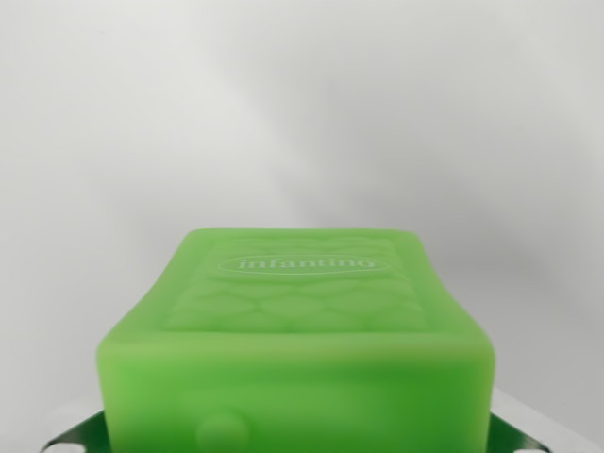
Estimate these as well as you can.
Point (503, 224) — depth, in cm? 21.6
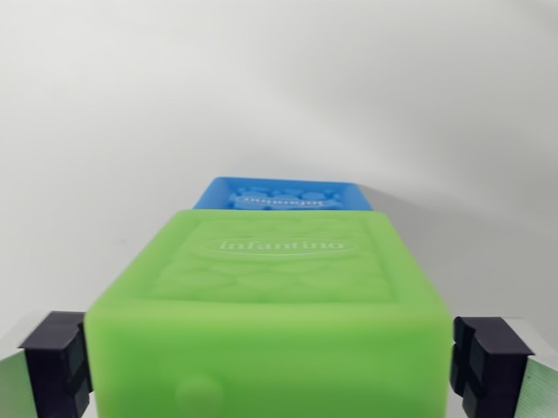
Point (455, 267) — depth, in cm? 17.2
